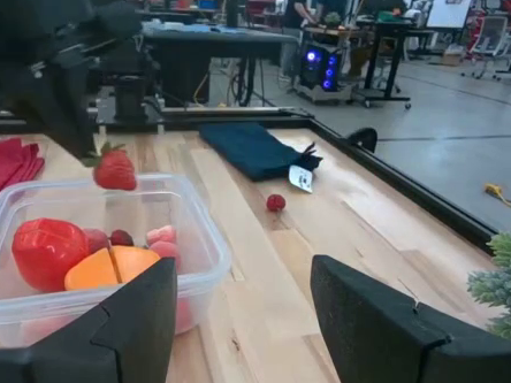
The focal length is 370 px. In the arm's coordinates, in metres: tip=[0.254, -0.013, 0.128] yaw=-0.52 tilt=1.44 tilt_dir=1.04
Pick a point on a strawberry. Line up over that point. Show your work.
Strawberry: pixel (112, 165)
Spot straight below the gripper: below the image
Offset right in the image ~ -0.084 m
Offset up in the image ~ 0.186 m
Image right, in the arm's axes = (cos(yaw), sin(yaw)) = (cos(-0.52), sin(-0.52)) = (0.868, -0.497)
Image up, in the arm's axes = (-sin(yaw), cos(yaw)) = (0.497, 0.868)
Move = offset right * image right + offset up * image up = -0.084 * (0.868, -0.497) + 0.186 * (0.497, 0.868) = (0.020, 0.203) m
Goal = tip + move = (0.254, -0.013) + (0.020, 0.203) = (0.274, 0.190) m
Distance to move = sqrt(0.020**2 + 0.203**2) = 0.204 m
Lined up to begin with (within 0.02 m)? 0.204 >= 0.02, so no
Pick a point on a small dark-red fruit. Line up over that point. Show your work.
Small dark-red fruit: pixel (275, 201)
Spot straight below the gripper: below the image
Offset right in the image ~ 0.081 m
Offset up in the image ~ 0.315 m
Image right, in the arm's axes = (cos(yaw), sin(yaw)) = (cos(-0.52), sin(-0.52)) = (0.868, -0.497)
Image up, in the arm's axes = (-sin(yaw), cos(yaw)) = (0.497, 0.868)
Move = offset right * image right + offset up * image up = 0.081 * (0.868, -0.497) + 0.315 * (0.497, 0.868) = (0.227, 0.233) m
Goal = tip + move = (0.254, -0.013) + (0.227, 0.233) = (0.481, 0.220) m
Distance to move = sqrt(0.227**2 + 0.233**2) = 0.325 m
Lined up to begin with (within 0.02 m)? 0.325 >= 0.02, so no
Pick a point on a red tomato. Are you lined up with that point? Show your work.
Red tomato: pixel (51, 242)
Spot straight below the gripper: below the image
Offset right in the image ~ -0.127 m
Offset up in the image ~ 0.155 m
Image right, in the arm's axes = (cos(yaw), sin(yaw)) = (cos(-0.52), sin(-0.52)) = (0.868, -0.497)
Image up, in the arm's axes = (-sin(yaw), cos(yaw)) = (0.497, 0.868)
Move = offset right * image right + offset up * image up = -0.127 * (0.868, -0.497) + 0.155 * (0.497, 0.868) = (-0.033, 0.198) m
Goal = tip + move = (0.254, -0.013) + (-0.033, 0.198) = (0.221, 0.185) m
Distance to move = sqrt((-0.033)**2 + 0.198**2) = 0.201 m
Lined up (within 0.02 m)? 0.201 >= 0.02, so no
